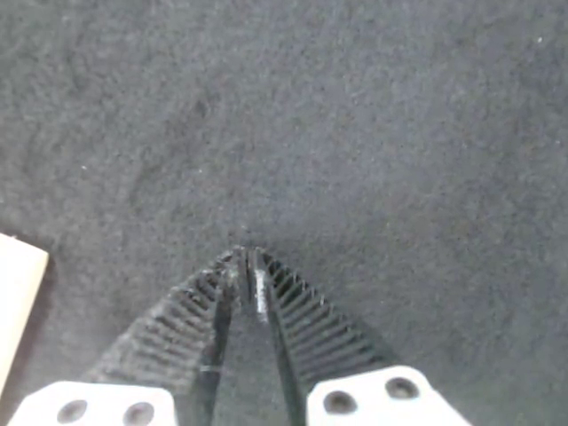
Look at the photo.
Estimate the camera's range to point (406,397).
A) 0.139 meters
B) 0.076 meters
B
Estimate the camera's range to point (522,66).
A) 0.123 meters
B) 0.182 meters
A
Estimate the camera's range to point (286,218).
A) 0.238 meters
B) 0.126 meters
B
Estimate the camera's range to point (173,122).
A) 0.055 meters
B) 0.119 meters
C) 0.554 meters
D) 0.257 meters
B
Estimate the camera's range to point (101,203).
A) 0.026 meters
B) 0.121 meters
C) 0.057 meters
B
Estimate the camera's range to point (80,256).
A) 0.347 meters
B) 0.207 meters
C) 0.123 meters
C
